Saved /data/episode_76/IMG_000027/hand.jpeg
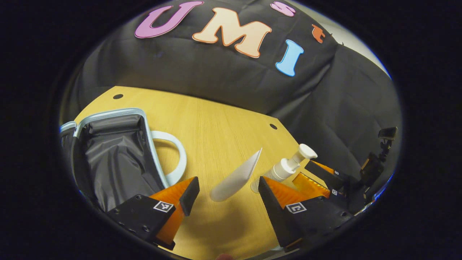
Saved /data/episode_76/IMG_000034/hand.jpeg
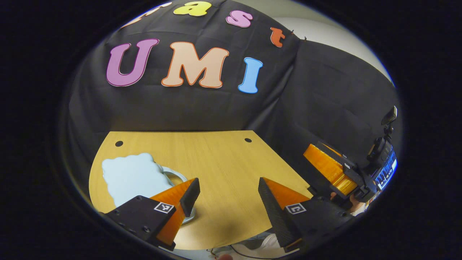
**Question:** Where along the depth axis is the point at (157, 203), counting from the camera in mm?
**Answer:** I'd say 65 millimetres.

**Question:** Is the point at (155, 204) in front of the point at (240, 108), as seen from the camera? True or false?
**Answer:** True.

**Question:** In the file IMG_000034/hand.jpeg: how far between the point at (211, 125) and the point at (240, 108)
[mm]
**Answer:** Straight line: 253 millimetres.

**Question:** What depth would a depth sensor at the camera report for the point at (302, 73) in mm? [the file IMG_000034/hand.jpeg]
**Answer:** It's 764 millimetres away.

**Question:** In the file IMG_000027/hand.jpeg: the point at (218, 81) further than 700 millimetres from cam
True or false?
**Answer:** False.

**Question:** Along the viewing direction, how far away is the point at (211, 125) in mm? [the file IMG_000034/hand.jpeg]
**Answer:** 801 millimetres from the camera.

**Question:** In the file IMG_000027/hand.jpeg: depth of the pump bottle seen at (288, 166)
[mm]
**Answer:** It's about 199 millimetres away.

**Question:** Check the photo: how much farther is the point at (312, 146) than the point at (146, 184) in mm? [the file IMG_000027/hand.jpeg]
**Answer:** Looks like 495 millimetres.

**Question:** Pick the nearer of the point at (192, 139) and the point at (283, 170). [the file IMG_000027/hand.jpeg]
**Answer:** Should be the point at (283, 170).

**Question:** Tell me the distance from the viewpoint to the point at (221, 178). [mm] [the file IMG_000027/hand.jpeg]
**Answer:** The camera is 269 millimetres from the point at (221, 178).

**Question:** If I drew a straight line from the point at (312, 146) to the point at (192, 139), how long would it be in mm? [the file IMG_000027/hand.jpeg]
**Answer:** About 773 millimetres apart.

